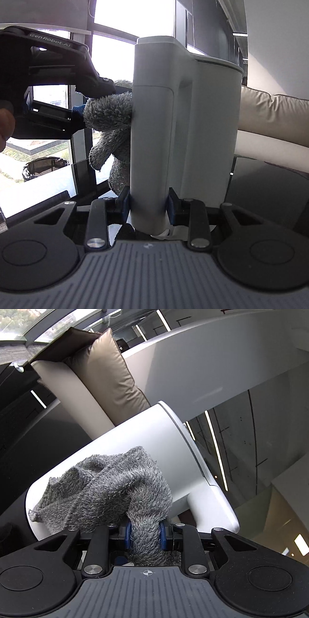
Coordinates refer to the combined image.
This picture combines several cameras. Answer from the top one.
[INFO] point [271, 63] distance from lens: 117.5 centimeters
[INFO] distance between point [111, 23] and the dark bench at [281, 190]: 160.3 centimeters
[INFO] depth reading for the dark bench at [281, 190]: 34.4 centimeters
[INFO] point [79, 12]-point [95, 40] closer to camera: point [79, 12]
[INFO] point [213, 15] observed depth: 257.3 centimeters
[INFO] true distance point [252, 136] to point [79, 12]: 138.9 centimeters
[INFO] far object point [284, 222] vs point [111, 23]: point [111, 23]
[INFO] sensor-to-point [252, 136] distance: 103.2 centimeters
